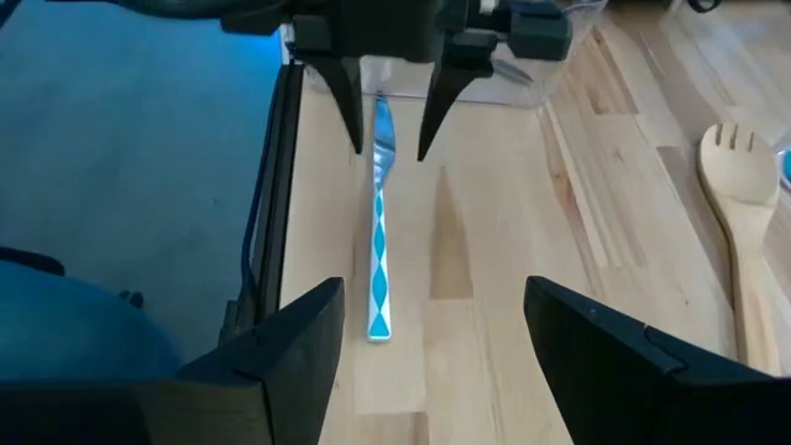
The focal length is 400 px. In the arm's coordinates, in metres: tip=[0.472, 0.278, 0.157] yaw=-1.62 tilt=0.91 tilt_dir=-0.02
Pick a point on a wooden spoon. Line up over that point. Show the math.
Wooden spoon: pixel (737, 167)
Going straight down, the gripper lands at: (428, 390)
Gap right in the image ≈ 0.270 m
Gap up in the image ≈ 0.177 m
Image right, in the arm's axes = (cos(yaw), sin(yaw)) = (cos(-1.62), sin(-1.62)) = (-0.049, -0.999)
Image up, in the arm's axes = (-sin(yaw), cos(yaw)) = (0.999, -0.049)
Move = gap right × image right + gap up × image up = 0.270 × (-0.049, -0.999) + 0.177 × (0.999, -0.049) = (0.164, -0.278) m
Goal = tip + move = (0.472, 0.278) + (0.164, -0.278) = (0.636, 0.000) m
Length of the move = √(0.164² + (-0.278)²) = 0.323 m
Lined up before moving (within 0.02 m)? 0.323 ≥ 0.02, so no
